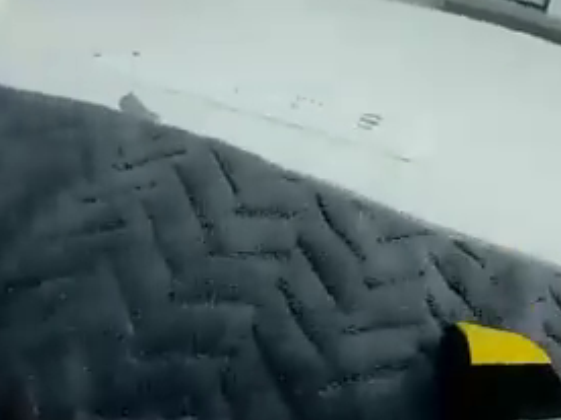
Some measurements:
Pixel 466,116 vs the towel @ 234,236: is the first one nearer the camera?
no
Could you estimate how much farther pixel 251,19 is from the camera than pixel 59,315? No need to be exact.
roughly 37 cm
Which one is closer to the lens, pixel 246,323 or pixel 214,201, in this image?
pixel 246,323
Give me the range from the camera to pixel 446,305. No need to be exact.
roughly 13 cm
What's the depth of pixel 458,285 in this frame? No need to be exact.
roughly 14 cm
